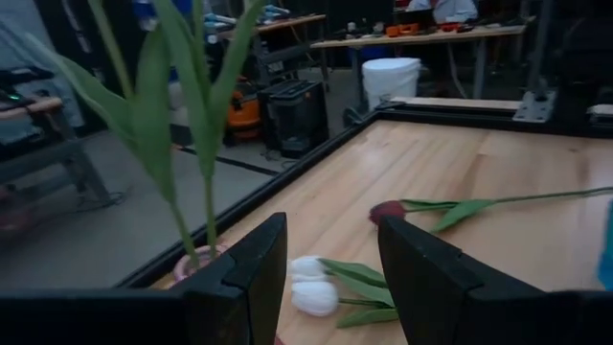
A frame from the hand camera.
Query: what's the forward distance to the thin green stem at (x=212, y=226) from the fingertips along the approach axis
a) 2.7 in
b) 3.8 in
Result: a)
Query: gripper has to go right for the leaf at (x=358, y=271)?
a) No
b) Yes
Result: b)
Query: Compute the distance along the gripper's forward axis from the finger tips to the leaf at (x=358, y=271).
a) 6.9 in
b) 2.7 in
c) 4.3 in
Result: a)
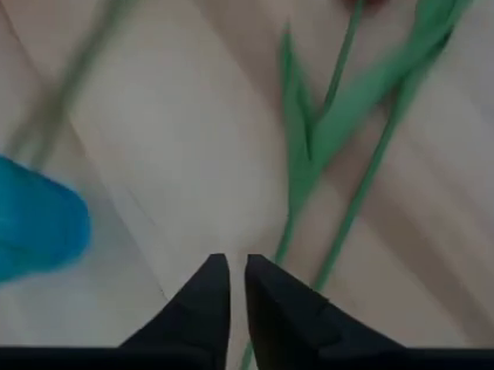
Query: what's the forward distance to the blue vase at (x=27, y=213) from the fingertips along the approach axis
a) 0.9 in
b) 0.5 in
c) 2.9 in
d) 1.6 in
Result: c)
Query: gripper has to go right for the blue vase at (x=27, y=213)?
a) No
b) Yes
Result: a)
